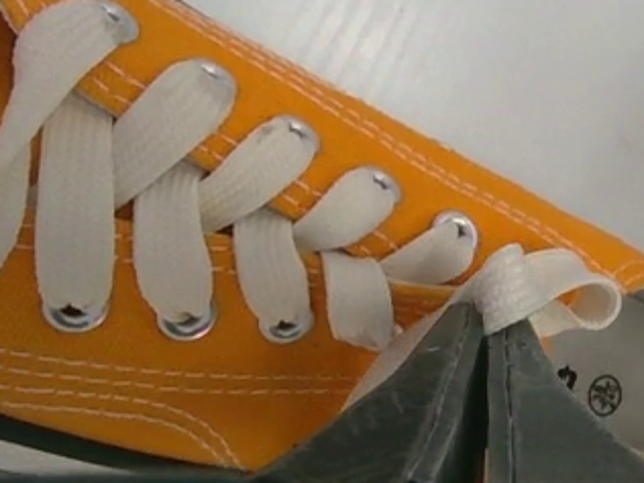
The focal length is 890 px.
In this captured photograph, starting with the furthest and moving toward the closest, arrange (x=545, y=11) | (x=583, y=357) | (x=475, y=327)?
(x=545, y=11) > (x=583, y=357) > (x=475, y=327)

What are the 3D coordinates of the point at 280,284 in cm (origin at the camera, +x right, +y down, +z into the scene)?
(-0.6, 0.7, 15.4)

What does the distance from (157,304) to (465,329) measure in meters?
0.053

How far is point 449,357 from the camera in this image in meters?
0.114

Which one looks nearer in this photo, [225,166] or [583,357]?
[225,166]

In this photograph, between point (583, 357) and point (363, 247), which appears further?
point (583, 357)

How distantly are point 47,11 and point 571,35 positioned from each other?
16.3 centimetres

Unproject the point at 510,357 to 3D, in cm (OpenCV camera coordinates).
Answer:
(2.4, 1.5, 11.3)

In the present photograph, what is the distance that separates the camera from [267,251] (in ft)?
0.500

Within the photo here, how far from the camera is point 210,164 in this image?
0.493 ft

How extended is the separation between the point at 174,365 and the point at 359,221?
3.9 centimetres

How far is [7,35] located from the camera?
145mm

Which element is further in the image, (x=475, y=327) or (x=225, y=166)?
(x=225, y=166)

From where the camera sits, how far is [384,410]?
3.83 inches

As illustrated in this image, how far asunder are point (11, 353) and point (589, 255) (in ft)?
0.328

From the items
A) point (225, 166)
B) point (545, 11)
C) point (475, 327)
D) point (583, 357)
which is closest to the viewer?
point (475, 327)

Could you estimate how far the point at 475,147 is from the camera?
9.35 inches

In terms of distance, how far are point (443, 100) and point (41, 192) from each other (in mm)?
119

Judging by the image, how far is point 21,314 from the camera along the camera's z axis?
14.8cm

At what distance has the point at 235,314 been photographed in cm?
15.7

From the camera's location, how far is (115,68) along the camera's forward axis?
0.146 m

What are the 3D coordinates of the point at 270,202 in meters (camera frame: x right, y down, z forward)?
(-0.008, -0.006, 0.153)
